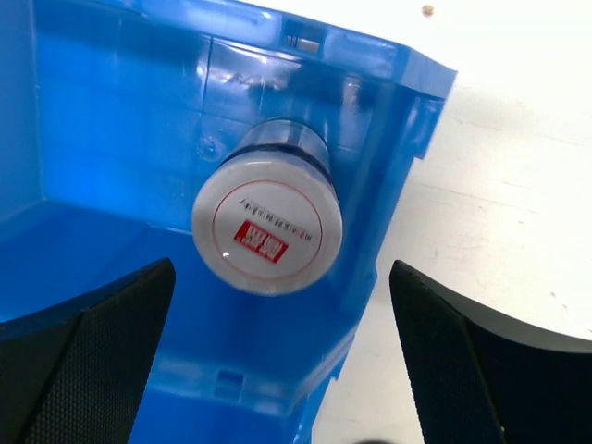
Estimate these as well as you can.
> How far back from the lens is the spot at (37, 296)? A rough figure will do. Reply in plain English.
7 in from the camera.
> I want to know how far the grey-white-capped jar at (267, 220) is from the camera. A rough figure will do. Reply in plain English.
Roughly 6 in.
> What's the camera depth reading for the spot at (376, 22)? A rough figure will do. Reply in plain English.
I'd estimate 8 in.
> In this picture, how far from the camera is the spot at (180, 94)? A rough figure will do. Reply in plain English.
Roughly 9 in from the viewpoint.
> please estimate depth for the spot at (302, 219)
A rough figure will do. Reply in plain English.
The camera is 6 in from the spot at (302, 219).
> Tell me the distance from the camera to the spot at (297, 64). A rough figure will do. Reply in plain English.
I'd say 8 in.
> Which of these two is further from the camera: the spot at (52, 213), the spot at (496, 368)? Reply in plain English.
It would be the spot at (52, 213).
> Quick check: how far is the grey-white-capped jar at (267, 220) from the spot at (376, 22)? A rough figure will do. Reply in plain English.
Roughly 5 in in a straight line.
